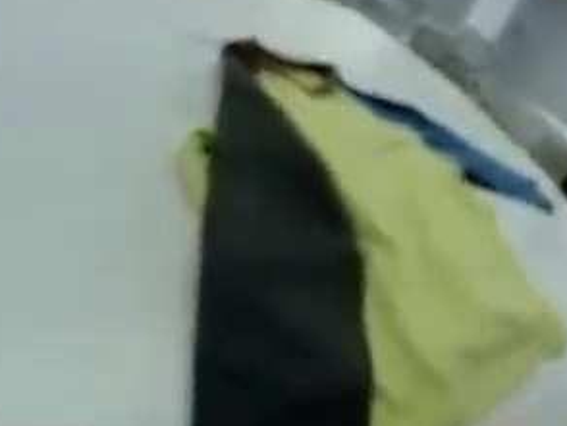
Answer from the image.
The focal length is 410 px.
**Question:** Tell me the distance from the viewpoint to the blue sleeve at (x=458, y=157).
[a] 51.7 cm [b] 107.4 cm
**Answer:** [a] 51.7 cm

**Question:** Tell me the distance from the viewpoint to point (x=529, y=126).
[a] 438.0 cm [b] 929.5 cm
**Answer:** [a] 438.0 cm

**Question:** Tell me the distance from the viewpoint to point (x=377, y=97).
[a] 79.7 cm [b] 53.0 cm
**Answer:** [b] 53.0 cm

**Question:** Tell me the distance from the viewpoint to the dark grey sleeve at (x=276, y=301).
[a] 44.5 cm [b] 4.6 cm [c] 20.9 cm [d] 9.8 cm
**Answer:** [c] 20.9 cm

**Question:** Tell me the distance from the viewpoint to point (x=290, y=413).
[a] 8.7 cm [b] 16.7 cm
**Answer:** [b] 16.7 cm

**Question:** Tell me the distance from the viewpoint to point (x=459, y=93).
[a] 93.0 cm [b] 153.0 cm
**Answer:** [a] 93.0 cm

